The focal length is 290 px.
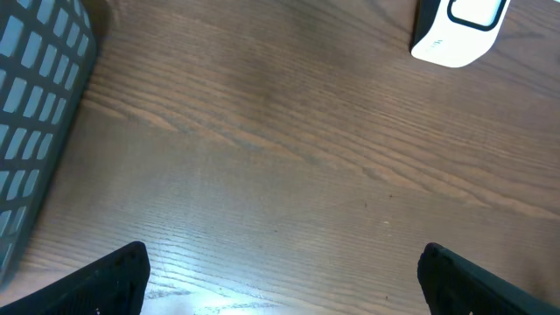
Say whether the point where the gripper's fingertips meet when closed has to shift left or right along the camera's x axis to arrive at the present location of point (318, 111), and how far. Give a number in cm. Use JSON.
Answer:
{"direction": "right", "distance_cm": 4.9}

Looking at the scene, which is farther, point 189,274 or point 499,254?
point 499,254

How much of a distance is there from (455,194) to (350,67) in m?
0.235

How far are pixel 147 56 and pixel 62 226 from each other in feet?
0.719

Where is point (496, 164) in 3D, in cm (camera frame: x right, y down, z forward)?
(32.0, 0.9, 41.9)

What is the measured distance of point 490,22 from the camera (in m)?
0.349

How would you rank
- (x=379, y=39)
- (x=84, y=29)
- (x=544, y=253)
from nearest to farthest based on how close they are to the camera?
1. (x=84, y=29)
2. (x=379, y=39)
3. (x=544, y=253)

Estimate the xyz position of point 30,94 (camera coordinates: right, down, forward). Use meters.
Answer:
(-0.200, -0.050, 0.224)

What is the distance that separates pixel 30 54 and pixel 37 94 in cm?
3.6

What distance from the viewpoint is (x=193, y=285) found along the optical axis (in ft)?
1.110

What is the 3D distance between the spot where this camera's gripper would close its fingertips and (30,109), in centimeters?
25.6

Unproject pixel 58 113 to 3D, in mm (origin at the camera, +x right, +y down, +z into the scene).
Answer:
(-219, -44, 276)

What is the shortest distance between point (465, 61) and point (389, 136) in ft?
0.485

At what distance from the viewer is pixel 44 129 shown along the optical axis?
0.855ft

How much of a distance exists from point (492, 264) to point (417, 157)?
0.638ft

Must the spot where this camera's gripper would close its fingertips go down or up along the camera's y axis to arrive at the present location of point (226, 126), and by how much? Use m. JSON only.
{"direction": "up", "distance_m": 0.073}

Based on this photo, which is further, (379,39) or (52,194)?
(379,39)

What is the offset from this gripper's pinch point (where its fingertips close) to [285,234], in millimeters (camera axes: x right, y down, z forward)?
(6, 62, 265)

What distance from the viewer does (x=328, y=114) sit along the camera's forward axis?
37.9cm

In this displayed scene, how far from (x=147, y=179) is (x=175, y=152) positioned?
4.5 cm

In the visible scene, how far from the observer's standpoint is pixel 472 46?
1.183 ft

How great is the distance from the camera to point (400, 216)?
1.274ft

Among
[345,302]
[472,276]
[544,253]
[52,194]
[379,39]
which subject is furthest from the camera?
[544,253]

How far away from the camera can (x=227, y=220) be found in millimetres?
349

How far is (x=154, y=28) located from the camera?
0.346 m

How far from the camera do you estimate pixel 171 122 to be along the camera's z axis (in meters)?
0.344

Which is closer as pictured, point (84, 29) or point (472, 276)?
point (472, 276)
